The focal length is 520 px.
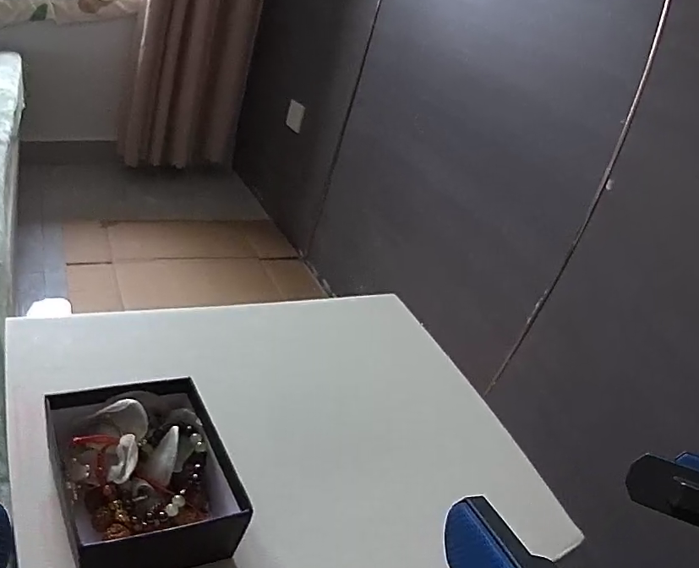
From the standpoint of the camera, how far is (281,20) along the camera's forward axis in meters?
1.60

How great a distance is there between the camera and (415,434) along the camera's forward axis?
0.45 m

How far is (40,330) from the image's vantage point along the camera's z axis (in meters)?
0.40

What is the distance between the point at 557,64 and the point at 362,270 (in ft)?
2.30

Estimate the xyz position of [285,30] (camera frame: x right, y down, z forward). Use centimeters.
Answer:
(-16.9, -84.7, 157.8)

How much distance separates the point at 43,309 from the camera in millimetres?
1034

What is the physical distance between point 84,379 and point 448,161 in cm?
85.3

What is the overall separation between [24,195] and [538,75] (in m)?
1.49

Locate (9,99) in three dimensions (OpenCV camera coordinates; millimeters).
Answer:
(-724, -446, 932)

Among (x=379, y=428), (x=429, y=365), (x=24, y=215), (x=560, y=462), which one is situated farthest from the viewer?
(x=24, y=215)

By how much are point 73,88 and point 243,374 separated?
1582 millimetres

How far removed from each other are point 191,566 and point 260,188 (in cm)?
161.3

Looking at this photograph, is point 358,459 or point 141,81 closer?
point 358,459

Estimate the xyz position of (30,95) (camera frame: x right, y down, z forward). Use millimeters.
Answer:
(-1042, -695, 1463)

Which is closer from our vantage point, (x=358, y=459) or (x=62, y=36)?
(x=358, y=459)

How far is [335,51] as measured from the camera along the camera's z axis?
4.446 ft

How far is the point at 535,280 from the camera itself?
870 mm

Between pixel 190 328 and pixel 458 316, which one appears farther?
pixel 458 316

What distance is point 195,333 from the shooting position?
1.539 ft

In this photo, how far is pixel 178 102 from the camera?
1629mm

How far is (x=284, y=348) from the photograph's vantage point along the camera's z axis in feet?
1.61

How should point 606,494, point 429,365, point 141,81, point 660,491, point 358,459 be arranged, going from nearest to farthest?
point 660,491 → point 358,459 → point 429,365 → point 606,494 → point 141,81

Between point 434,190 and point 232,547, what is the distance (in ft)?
2.96
